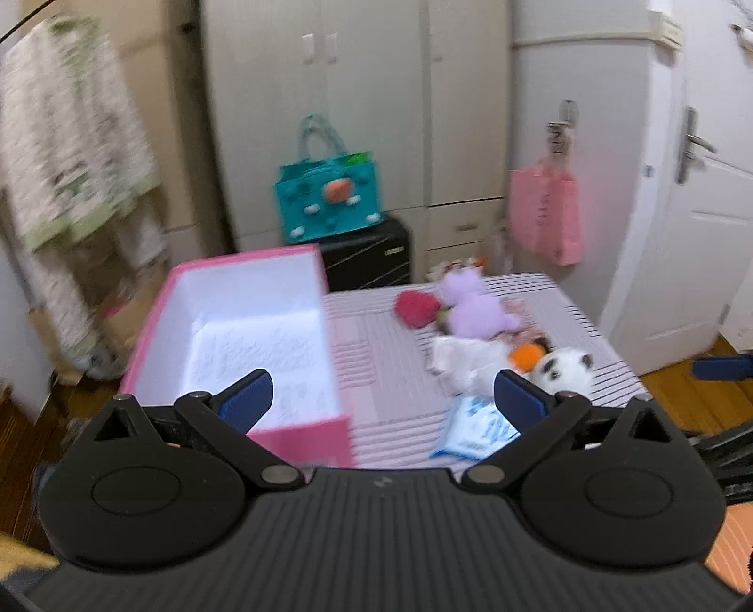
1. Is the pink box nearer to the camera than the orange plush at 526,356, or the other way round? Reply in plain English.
The orange plush is in front.
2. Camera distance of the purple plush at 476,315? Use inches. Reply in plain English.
About 16.6 inches from the camera.
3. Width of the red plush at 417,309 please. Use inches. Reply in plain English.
Maybe 2.3 inches.
